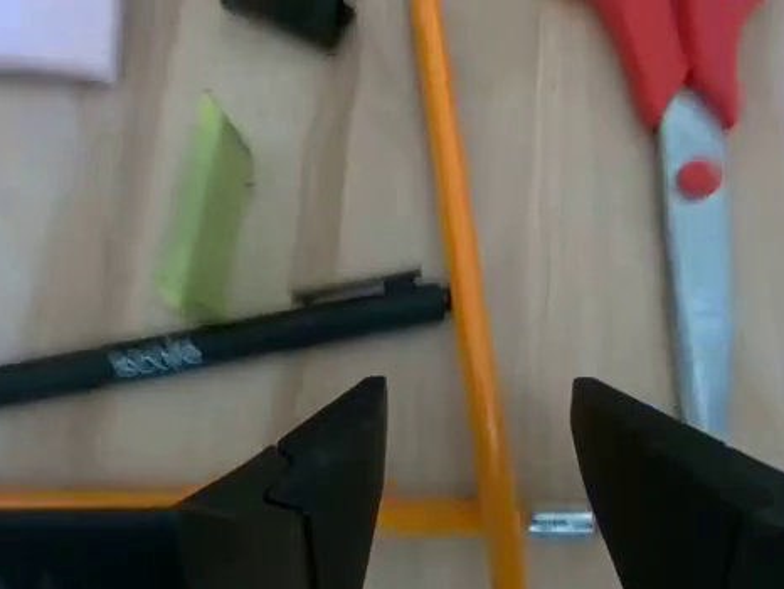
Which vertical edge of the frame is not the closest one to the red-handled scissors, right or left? Left.
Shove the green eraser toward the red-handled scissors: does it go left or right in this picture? Right.
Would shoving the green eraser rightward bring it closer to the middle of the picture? Yes.
